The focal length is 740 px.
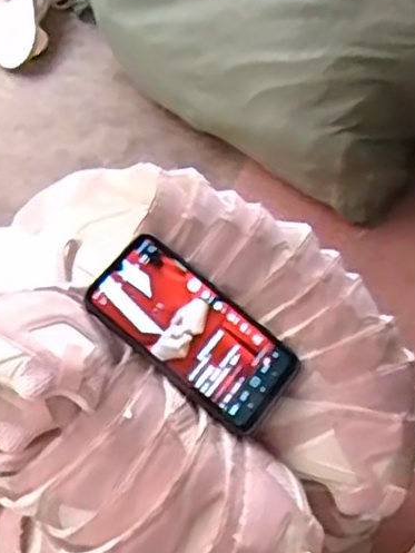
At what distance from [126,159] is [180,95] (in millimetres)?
155

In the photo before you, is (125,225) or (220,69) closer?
(125,225)

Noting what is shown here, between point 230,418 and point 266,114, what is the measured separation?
689 mm

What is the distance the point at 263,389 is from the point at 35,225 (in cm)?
32.2

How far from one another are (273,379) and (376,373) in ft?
0.30

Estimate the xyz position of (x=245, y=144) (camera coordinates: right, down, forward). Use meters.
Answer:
(0.063, -0.221, 1.219)

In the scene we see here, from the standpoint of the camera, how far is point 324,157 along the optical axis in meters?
1.15

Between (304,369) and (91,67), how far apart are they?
1094mm

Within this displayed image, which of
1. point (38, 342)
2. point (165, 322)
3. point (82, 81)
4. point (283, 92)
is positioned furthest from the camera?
point (82, 81)

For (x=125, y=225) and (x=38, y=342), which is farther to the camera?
(x=125, y=225)

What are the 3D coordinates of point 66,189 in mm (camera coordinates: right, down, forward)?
(-142, -88, 754)

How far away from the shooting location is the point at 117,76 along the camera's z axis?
4.822 feet

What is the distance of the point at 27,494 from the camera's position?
0.55 metres

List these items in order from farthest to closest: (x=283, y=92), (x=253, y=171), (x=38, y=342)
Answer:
(x=253, y=171) → (x=283, y=92) → (x=38, y=342)

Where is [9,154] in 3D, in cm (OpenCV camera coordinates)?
(-35.3, -21.9, 133.5)

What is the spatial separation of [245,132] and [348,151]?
172 mm

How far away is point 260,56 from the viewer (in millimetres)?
1127

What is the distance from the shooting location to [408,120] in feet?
3.79

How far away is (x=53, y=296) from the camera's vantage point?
1.838 feet

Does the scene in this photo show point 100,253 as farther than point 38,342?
Yes

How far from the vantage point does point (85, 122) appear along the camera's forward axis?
1.36 m

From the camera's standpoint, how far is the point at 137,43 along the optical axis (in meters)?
1.25

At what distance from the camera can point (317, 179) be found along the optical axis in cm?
116.9
